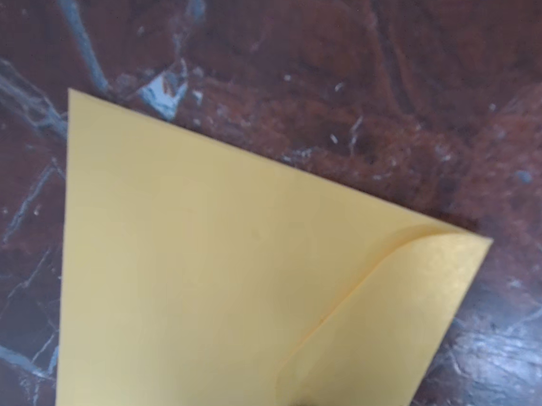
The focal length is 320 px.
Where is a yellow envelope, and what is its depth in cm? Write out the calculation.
Location: (258, 291)
Edge pixels: (63, 265), (414, 393)
Apparent size = √((414 − 63)² + (393 − 265)²) = 374 px
True size ≈ 11.2 cm
Distance from the camera = focal length × true size / apparent size = 320 × 11.2 / 374 = 9.6 cm
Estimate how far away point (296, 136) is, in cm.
7.8
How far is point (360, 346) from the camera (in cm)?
8.7
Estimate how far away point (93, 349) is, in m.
0.108
